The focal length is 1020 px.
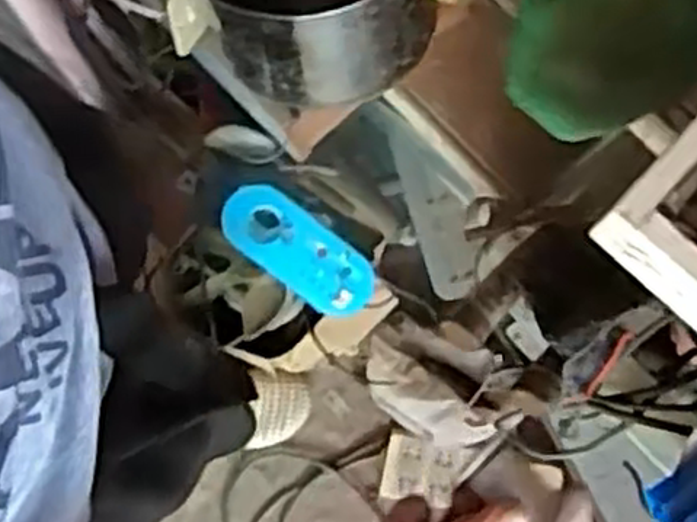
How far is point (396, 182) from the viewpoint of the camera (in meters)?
1.268

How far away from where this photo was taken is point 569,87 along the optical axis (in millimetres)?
496

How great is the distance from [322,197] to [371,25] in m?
0.492

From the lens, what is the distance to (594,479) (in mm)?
1281

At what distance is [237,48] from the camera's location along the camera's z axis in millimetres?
733

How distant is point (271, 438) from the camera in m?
1.377

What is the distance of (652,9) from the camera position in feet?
1.525

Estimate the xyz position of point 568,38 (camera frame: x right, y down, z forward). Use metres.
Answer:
(0.108, -0.109, 0.485)

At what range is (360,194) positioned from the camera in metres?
1.165

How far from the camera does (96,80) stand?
120.8 cm

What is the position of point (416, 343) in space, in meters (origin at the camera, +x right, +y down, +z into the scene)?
(0.091, 0.104, 1.305)

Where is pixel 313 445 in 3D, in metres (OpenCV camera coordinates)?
(-0.042, 0.243, 1.373)

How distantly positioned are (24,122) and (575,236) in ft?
1.371

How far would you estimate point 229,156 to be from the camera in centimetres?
120.7
